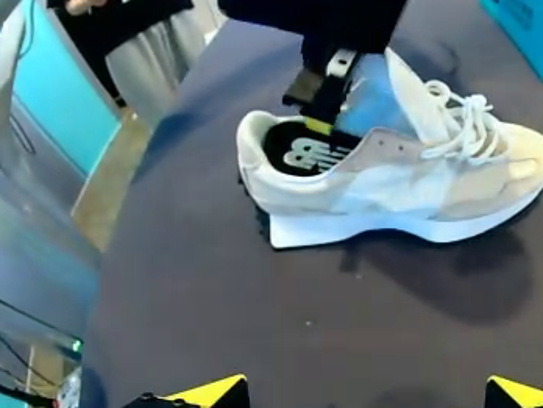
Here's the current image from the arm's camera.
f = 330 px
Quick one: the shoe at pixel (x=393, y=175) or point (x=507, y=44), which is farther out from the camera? Point (x=507, y=44).
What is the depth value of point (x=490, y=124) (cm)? 21.9 centimeters.
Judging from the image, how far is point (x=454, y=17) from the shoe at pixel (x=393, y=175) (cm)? 52.4 centimeters.
